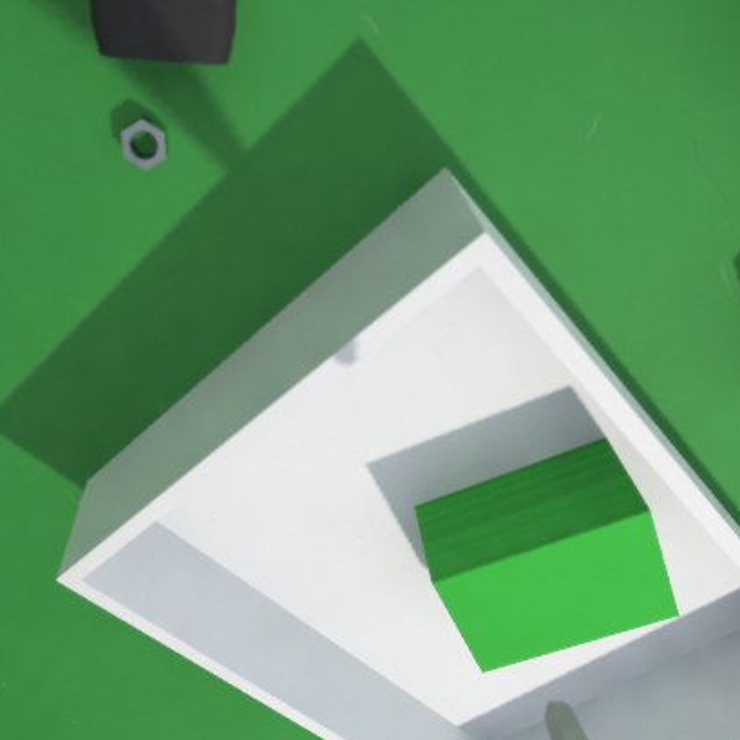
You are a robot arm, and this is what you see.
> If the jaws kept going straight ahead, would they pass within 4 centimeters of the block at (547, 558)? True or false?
False
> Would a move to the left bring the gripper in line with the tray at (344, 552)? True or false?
False
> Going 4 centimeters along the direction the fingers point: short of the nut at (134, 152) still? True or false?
True
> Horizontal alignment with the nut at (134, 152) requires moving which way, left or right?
left
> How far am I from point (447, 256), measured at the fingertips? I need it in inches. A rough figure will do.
4
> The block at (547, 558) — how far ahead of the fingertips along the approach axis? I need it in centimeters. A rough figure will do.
7
